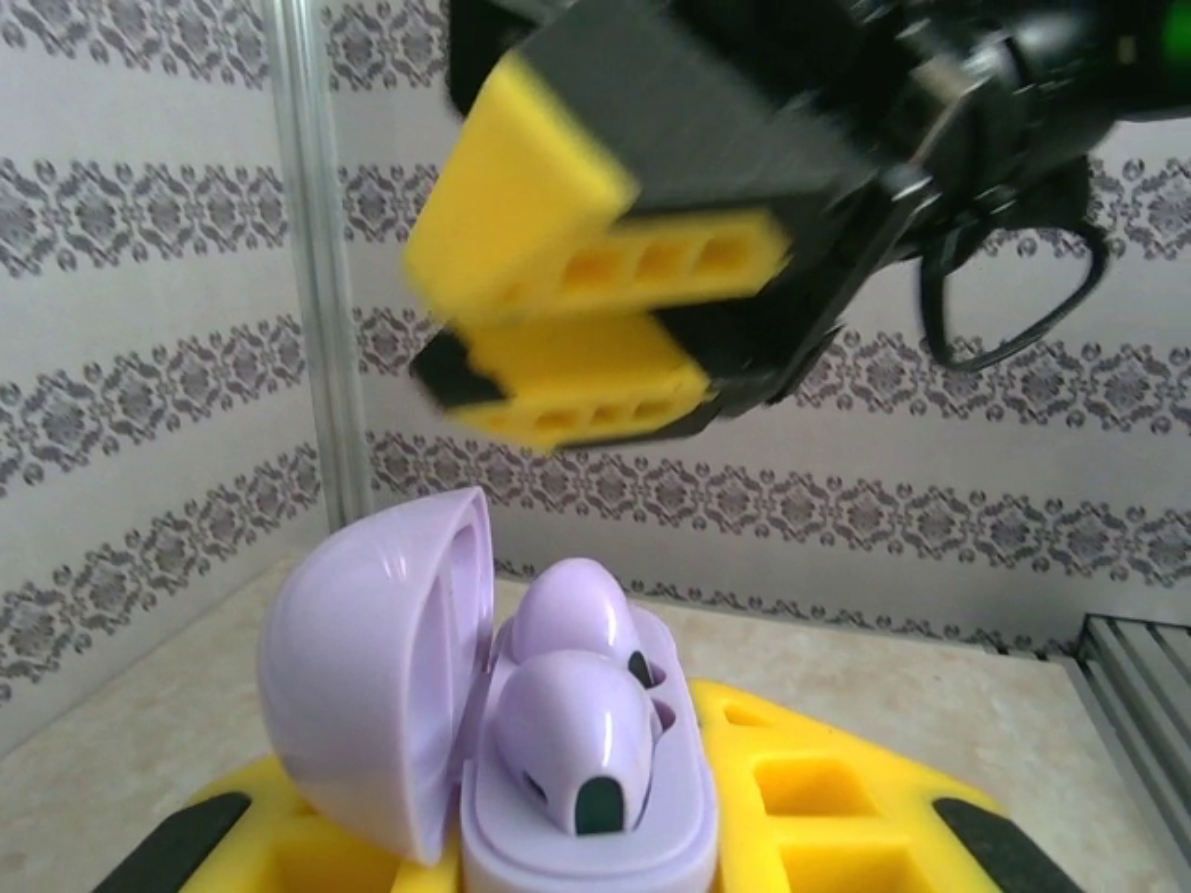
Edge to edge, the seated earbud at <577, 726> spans 1.4cm.
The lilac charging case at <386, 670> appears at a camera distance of 5.4cm.
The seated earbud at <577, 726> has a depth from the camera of 5.7cm.
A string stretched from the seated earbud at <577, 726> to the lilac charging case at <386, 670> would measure 1.5cm.
